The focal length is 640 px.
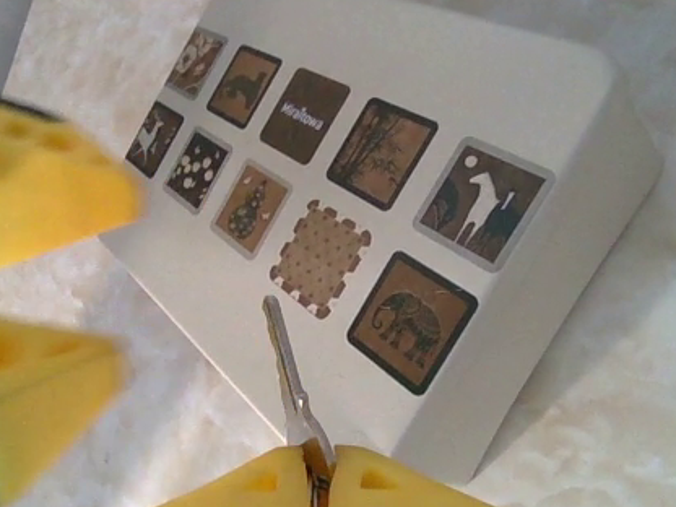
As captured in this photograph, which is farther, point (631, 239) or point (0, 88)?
point (0, 88)

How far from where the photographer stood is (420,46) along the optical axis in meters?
0.257

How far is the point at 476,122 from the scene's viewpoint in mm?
233

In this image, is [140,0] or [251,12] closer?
[251,12]

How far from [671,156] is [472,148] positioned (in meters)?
0.102

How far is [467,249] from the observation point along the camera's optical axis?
222 millimetres

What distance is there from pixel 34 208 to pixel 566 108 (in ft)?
0.568

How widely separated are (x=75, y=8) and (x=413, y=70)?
560 millimetres

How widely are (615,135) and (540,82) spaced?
0.102ft

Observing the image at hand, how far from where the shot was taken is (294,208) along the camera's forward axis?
27.4cm

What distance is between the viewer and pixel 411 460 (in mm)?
228

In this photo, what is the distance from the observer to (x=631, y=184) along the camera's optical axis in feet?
0.836

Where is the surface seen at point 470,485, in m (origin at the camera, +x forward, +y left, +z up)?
(0.285, -0.058, -0.102)

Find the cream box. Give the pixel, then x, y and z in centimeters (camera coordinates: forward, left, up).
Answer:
(551,106), at (21.8, -7.2, 5.0)

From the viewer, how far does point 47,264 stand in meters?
0.557

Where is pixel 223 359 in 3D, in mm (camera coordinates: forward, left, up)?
(277, 50, -46)

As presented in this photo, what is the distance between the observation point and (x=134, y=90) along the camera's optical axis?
551 mm

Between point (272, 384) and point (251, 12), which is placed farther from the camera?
point (251, 12)

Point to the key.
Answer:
[291,374]
